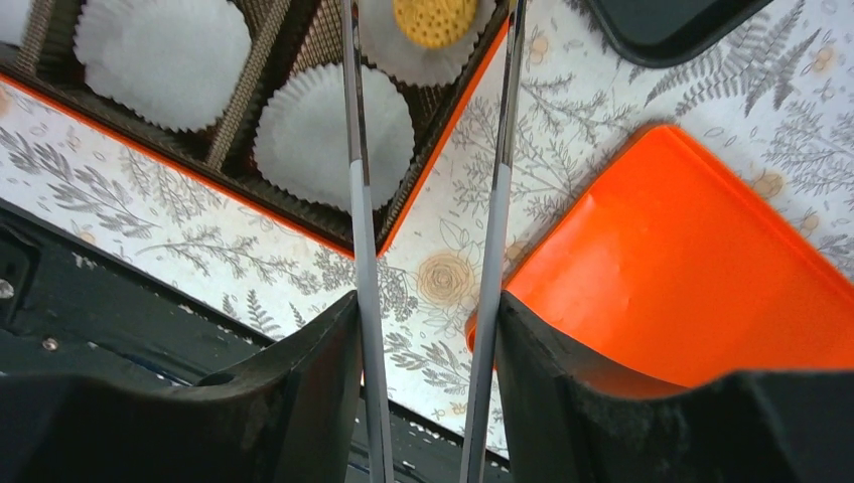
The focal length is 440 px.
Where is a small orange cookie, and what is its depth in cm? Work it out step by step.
Pixel: (434, 20)
Endpoints: (398, 24), (470, 24)
Apparent size = 470 − 398 = 72 px
Real size ≈ 4.1 cm
Distance from the camera = focal length × real size / apparent size = 440 × 4.1 / 72 = 25.1 cm
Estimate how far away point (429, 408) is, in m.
0.344
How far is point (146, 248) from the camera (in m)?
0.303
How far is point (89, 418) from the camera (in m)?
0.034
